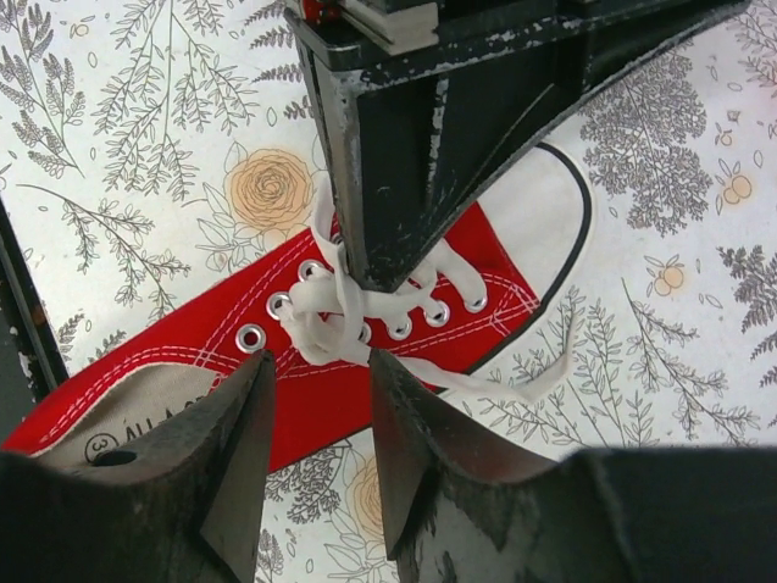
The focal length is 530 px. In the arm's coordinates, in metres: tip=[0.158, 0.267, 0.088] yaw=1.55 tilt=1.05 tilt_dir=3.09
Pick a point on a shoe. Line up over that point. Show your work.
Shoe: at (290, 309)
Spot straight below the gripper: (318, 364)
Offset right in the image ~ -0.009 m
Offset up in the image ~ 0.018 m
Image right, in the arm's axes = (cos(yaw), sin(yaw)) = (cos(1.55), sin(1.55)) = (0.021, 1.000)
Image up, in the arm's axes = (-sin(yaw), cos(yaw)) = (-1.000, 0.021)
Move = offset right * image right + offset up * image up = -0.009 * (0.021, 1.000) + 0.018 * (-1.000, 0.021) = (-0.018, -0.009) m
New position = tip + move = (0.158, 0.267) + (-0.018, -0.009) = (0.140, 0.258) m
Distance to move = sqrt((-0.018)**2 + (-0.009)**2) = 0.02012 m
Already lined up (within 0.02 m)? 0.02012 >= 0.02, so no
